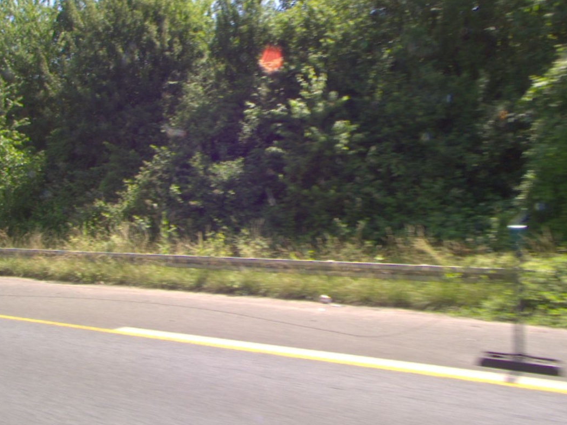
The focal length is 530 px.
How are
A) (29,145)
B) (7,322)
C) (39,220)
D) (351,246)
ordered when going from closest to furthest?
(7,322) < (351,246) < (39,220) < (29,145)

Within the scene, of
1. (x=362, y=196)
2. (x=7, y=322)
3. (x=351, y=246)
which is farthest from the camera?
(x=362, y=196)

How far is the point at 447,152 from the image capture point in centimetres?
1450

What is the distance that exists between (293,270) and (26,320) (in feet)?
18.2

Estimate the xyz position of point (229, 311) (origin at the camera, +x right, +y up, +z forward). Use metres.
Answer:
(-0.98, -1.70, 9.42)

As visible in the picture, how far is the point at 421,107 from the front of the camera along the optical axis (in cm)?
1545

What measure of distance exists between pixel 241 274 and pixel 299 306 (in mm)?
2403

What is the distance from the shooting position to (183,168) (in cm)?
1826

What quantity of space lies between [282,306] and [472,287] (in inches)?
134

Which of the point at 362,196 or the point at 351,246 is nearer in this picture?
the point at 351,246

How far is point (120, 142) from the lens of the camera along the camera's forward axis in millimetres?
20911

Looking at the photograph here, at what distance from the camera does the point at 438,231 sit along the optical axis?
42.7ft

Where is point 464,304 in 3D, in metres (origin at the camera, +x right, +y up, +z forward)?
(3.17, -1.56, 9.85)

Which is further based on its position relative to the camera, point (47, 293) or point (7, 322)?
point (47, 293)

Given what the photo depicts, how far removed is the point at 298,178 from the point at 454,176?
418 centimetres

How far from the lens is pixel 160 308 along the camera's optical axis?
31.6 feet

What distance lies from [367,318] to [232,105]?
38.9 ft

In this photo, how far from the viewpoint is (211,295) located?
11608 mm

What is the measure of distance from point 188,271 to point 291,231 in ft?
11.7

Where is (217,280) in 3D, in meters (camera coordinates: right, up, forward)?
(-1.52, -1.50, 12.12)

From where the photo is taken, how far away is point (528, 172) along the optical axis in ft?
46.6

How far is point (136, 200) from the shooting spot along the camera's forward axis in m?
17.3

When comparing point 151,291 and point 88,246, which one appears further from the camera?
point 88,246
